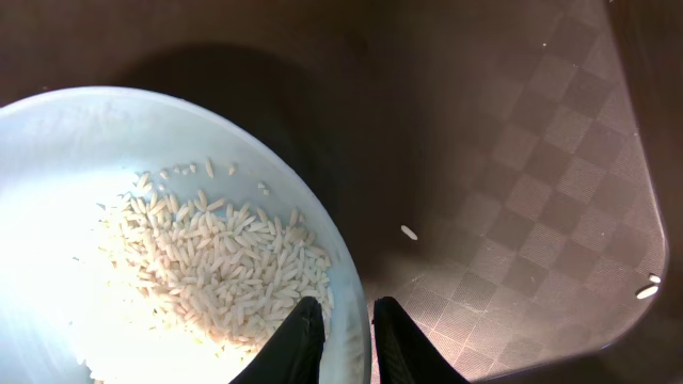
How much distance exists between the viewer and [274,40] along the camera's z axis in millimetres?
116

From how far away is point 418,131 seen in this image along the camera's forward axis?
116mm

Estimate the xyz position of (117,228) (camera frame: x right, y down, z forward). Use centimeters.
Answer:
(-7.3, 1.2, 11.1)

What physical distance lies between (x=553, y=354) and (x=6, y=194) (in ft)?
0.58

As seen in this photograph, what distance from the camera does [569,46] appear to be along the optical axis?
110mm

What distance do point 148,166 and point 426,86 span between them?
0.300 feet

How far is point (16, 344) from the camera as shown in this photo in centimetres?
10.6

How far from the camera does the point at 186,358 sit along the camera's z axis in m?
0.11

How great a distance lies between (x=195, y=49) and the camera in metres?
0.12

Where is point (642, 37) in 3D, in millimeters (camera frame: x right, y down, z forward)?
(92, -47, 105)

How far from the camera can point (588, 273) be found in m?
0.12

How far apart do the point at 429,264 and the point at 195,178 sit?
0.270ft

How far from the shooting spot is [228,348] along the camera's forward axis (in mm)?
113
